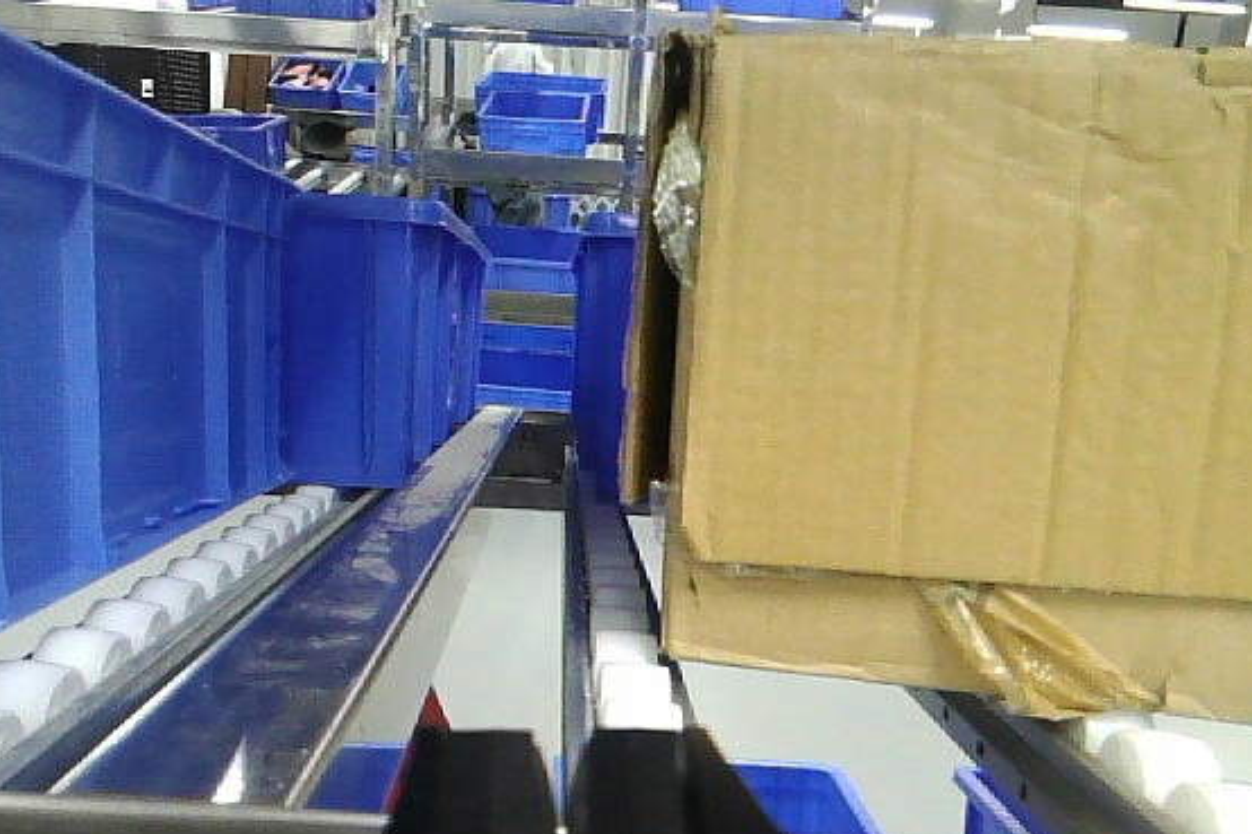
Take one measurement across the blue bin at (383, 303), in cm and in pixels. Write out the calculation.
Physical span ≈ 16.7 cm
Edge pixels: (378, 483), (387, 197)
Apparent span = √((387 − 378)² + (483 − 197)²) = 286 px
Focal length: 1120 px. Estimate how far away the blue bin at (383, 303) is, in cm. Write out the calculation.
Distance from the camera = focal length × physical span ÷ apparent span = 1120 × 16.7 ÷ 286 = 65.4 cm
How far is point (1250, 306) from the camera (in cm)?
32.0
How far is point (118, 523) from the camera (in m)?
0.405
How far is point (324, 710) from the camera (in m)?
0.309
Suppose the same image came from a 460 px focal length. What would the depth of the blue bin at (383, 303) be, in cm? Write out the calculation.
Distance from the camera = focal length × physical span ÷ apparent span = 460 × 16.7 ÷ 286 = 26.9 cm
